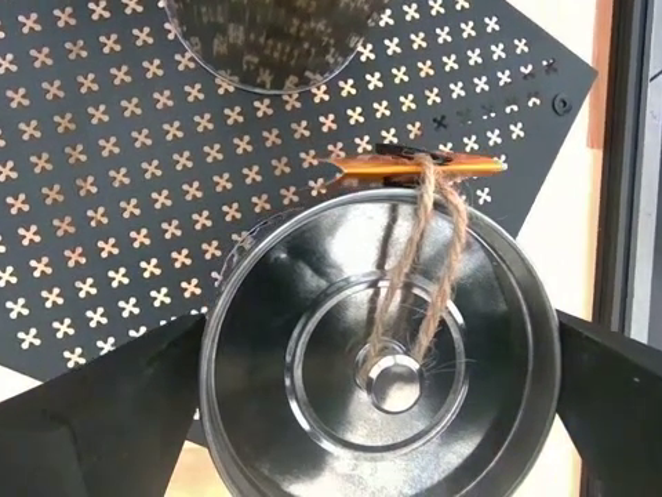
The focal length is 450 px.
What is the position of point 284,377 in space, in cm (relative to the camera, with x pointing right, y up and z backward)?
(-0.9, -2.6, -9.0)

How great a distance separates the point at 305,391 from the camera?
3.59 inches

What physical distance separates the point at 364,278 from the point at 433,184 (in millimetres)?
23

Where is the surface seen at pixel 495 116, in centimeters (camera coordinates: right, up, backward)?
(7.0, 5.6, -19.0)

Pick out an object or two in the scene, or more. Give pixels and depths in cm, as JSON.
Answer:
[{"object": "silver tin", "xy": [378, 373], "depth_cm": 8.9}]

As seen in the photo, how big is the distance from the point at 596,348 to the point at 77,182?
16.2cm

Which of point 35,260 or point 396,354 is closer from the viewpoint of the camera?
point 396,354

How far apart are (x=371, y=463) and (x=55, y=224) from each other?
5.19 inches

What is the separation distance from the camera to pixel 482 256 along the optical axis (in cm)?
9.3

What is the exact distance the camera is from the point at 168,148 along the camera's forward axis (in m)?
0.162

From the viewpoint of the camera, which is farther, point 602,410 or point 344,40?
point 344,40

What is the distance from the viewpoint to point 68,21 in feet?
0.503

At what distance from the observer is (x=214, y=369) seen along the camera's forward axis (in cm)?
8.7

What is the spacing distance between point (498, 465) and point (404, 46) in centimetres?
15.4

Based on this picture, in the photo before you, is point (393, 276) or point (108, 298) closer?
point (393, 276)

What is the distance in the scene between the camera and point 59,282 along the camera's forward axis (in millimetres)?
156

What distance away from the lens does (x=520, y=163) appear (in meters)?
0.193

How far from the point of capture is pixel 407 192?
0.285 ft
